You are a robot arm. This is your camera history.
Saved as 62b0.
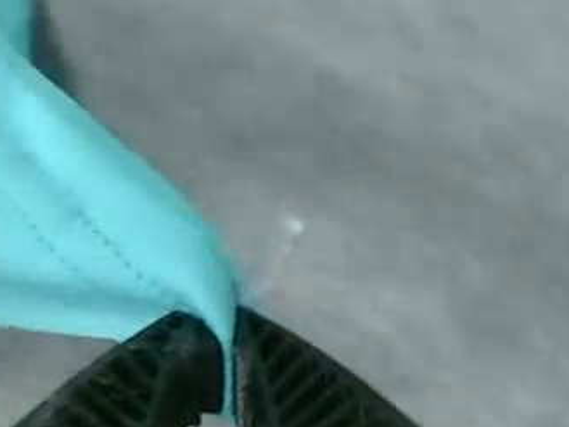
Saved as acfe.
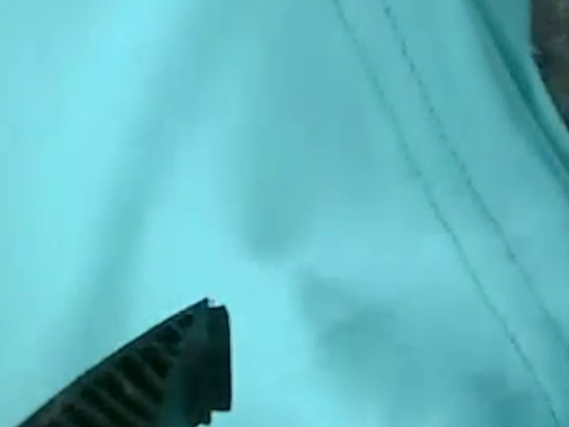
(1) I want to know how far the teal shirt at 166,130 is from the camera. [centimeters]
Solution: 15.0 centimeters
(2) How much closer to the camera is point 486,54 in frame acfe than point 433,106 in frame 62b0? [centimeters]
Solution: 7.5 centimeters
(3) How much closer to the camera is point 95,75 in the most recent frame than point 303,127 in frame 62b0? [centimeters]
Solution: 5.5 centimeters
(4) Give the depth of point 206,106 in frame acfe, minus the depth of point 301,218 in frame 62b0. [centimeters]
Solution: -6.0 centimeters
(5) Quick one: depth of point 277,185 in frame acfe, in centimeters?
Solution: 14.8 centimeters
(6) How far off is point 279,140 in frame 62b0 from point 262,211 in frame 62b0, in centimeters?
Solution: 1.9 centimeters
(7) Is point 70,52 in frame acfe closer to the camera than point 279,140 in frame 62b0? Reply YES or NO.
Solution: YES
